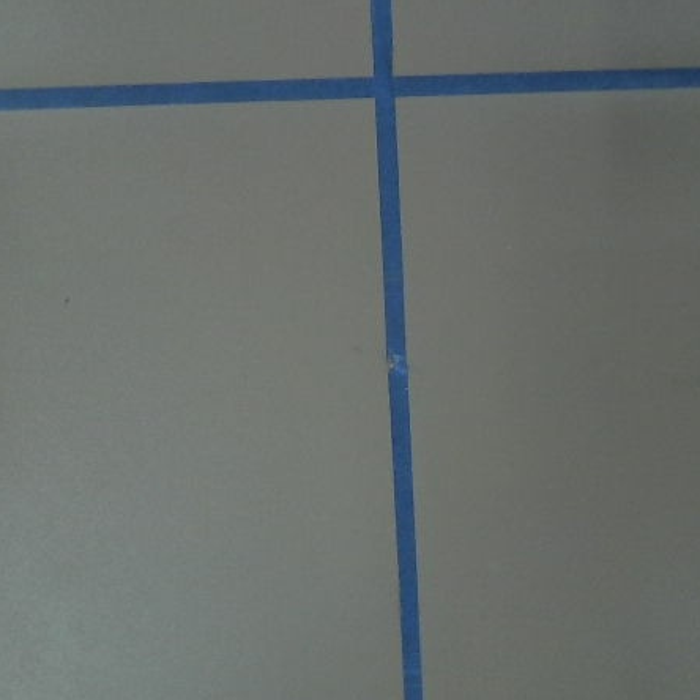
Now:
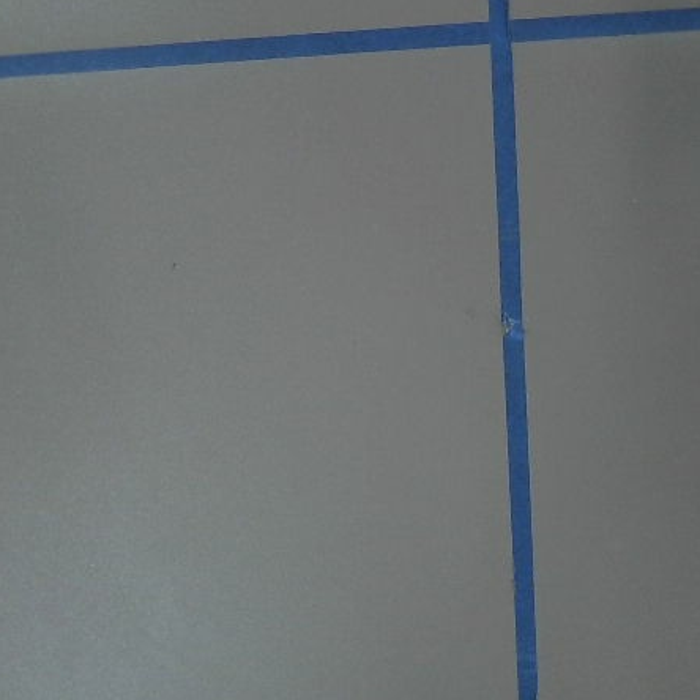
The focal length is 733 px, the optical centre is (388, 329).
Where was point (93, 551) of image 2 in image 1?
out of view
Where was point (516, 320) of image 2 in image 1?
[400, 357]
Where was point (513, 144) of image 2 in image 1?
[396, 192]
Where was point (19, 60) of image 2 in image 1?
out of view
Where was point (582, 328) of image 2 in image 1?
[461, 365]
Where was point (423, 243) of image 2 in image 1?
[311, 284]
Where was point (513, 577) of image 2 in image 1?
[397, 597]
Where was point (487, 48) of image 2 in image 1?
[372, 101]
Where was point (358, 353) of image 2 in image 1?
[249, 388]
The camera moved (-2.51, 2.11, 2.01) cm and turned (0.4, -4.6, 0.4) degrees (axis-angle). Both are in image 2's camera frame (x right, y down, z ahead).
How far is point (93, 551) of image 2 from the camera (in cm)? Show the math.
In image 1: out of view, so can't triangulate
Depth by eye ≈ 36.9 cm
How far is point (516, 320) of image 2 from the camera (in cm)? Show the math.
In image 1: (400, 357)
Lens distortion: small
Without the rotation = (400, 357) rotated by (-0.4, 4.6, -0.4) degrees = (459, 362)
Disparity in x = 459 - 516 = -57 px
Pixels from centre = 459 - 388 = 71 px
Depth = (focal length · move right - pixels from centre · move ahead) / disparity = (733 · (-2.51) - 71 · 2.01) / (-57) = (-1839.83 - 142.71) / (-57) = -1982.54 / (-57) = 34.8 cm
